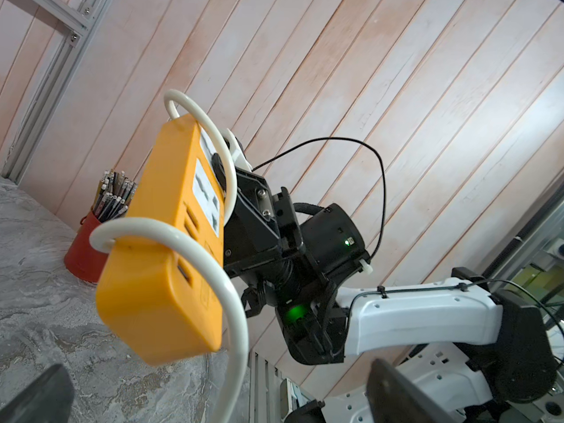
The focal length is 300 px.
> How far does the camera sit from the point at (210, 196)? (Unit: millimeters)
162 millimeters
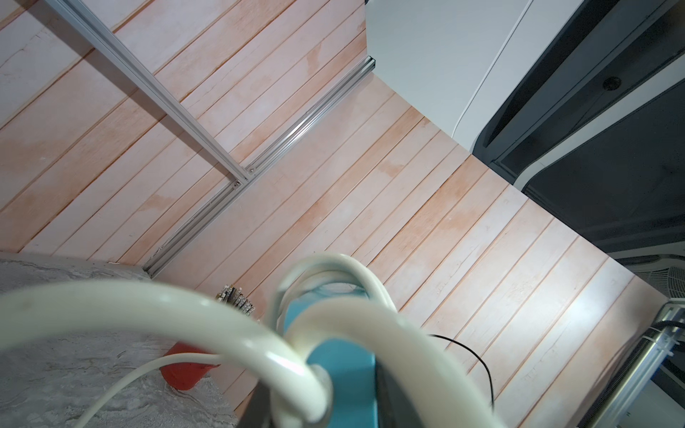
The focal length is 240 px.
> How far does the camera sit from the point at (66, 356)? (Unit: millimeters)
374 millimeters
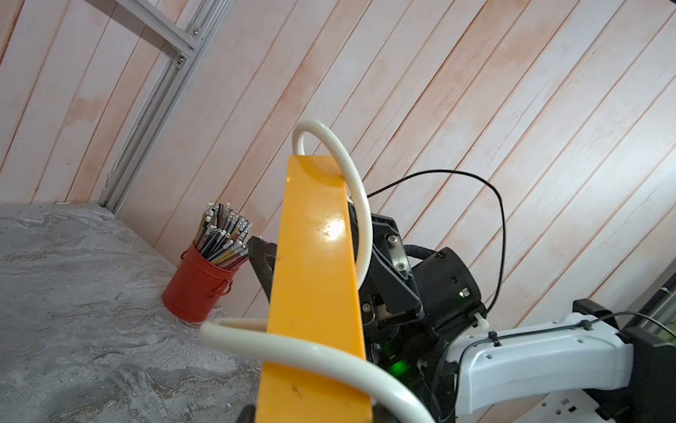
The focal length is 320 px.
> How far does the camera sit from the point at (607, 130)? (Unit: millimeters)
643 millimeters
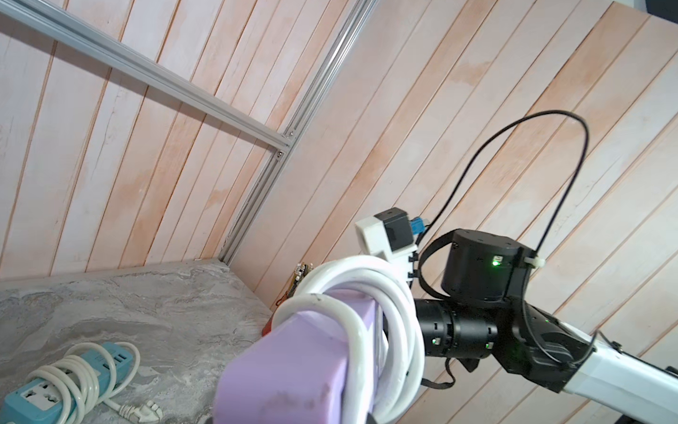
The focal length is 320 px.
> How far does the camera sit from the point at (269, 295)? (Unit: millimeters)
914 millimeters
